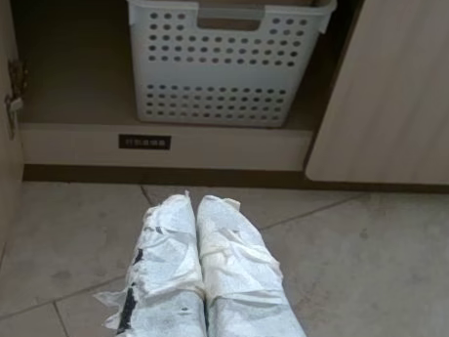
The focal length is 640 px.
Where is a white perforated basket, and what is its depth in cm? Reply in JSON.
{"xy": [216, 75], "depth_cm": 85.4}
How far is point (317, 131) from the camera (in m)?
0.84
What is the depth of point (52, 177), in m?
0.95
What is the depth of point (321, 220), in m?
0.93
